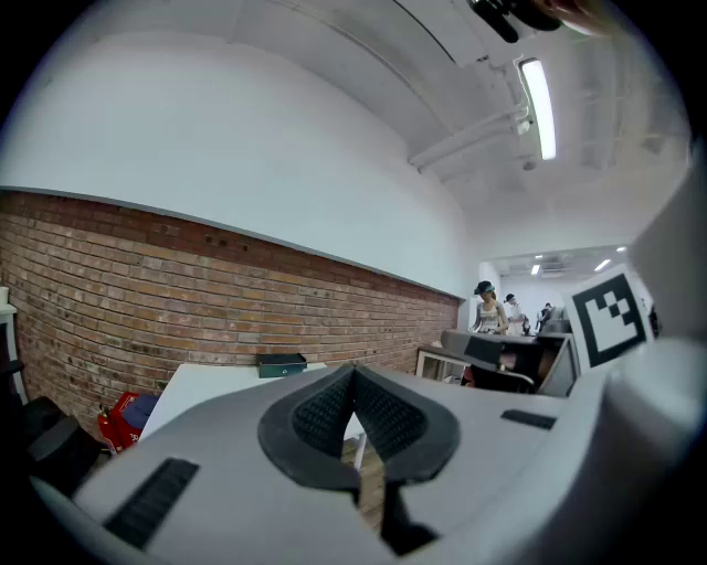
Query: Any table in view? Return a boolean.
Result: True
